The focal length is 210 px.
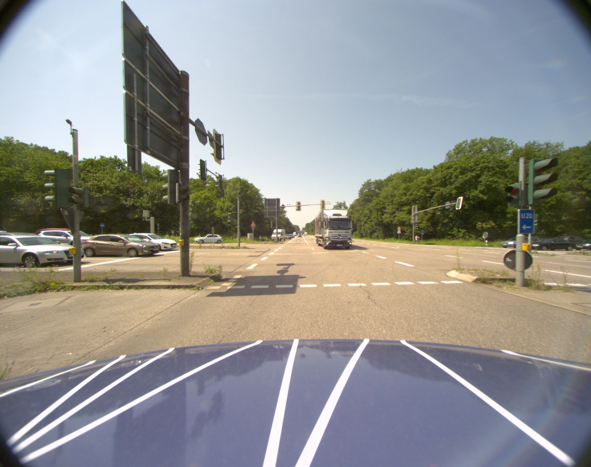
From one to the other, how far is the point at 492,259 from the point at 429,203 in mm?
32039

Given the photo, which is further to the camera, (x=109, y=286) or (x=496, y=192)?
(x=496, y=192)

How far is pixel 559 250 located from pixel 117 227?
58984 mm

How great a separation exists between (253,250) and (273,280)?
12.1m

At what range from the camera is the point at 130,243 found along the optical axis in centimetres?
1328

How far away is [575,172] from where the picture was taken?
34.6m

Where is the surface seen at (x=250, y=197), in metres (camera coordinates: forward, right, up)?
(45.75, -10.25, 8.34)

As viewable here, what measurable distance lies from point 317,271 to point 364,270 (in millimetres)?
2009

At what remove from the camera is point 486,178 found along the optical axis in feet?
112

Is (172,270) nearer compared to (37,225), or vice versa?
(172,270)

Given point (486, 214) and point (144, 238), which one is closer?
point (144, 238)

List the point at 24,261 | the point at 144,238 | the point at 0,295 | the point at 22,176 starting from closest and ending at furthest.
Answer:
1. the point at 0,295
2. the point at 24,261
3. the point at 144,238
4. the point at 22,176

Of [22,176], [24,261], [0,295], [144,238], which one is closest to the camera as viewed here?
[0,295]

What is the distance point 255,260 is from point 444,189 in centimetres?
4114

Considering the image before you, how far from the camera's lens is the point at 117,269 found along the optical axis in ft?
31.6

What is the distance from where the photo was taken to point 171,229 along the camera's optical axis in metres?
37.0

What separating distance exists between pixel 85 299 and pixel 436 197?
48.3 metres

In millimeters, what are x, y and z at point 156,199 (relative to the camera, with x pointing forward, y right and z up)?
(36557, -24645, 6421)

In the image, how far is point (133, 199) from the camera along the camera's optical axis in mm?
34152

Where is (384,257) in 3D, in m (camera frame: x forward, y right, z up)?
(13.34, 5.65, -1.40)

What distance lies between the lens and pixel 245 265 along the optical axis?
11.0 meters

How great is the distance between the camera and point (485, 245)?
96.0 ft

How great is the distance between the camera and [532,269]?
32.0 ft
